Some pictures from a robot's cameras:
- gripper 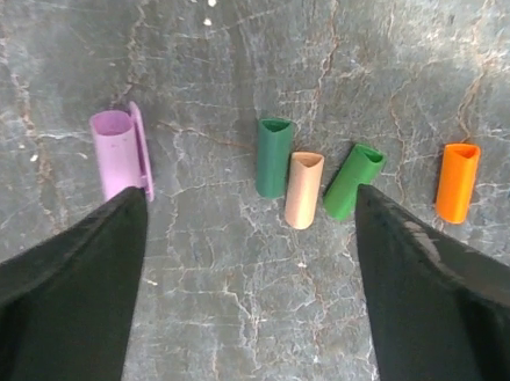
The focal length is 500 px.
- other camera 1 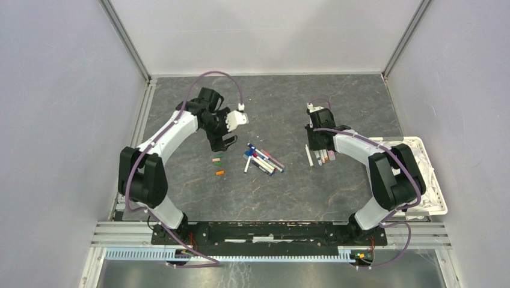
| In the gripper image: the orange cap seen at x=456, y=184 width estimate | 0.013 metres |
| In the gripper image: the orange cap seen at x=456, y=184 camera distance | 0.190 metres |
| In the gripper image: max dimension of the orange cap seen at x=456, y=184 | 0.032 metres |
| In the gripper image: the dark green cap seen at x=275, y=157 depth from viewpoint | 0.190 metres |
